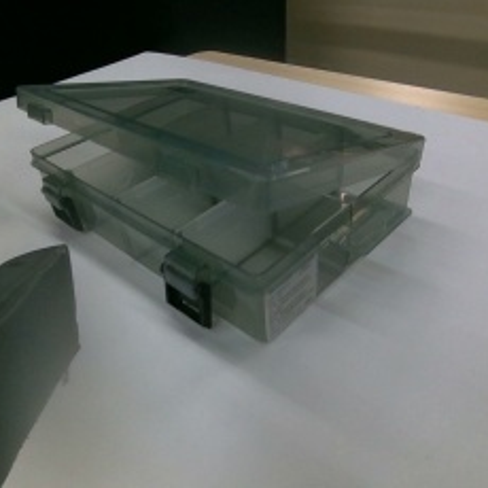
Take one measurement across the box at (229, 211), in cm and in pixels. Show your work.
Physical size ≈ 20.5 cm
Opposite edges: (33, 164), (376, 246)
Apparent size = √((376 − 33)² + (246 − 164)²) = 353 px
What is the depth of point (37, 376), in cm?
7.8
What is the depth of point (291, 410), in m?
0.17
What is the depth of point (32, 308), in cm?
7.6
